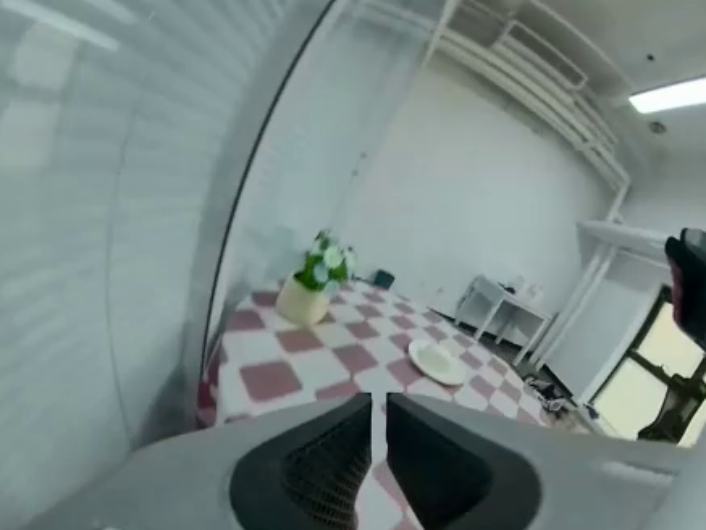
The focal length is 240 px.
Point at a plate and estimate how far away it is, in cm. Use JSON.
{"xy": [438, 362], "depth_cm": 56.7}
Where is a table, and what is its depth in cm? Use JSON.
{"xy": [270, 356], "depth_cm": 36.3}
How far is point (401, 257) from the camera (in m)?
2.845
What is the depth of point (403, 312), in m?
0.768
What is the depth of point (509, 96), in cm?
226.7
